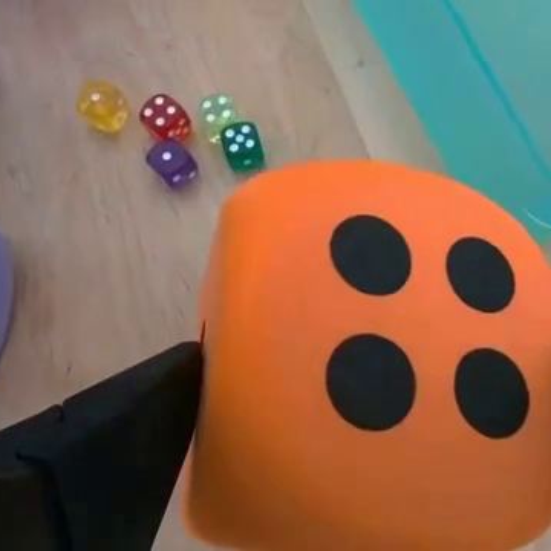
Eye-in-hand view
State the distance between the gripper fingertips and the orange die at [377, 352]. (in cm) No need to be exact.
2 centimeters
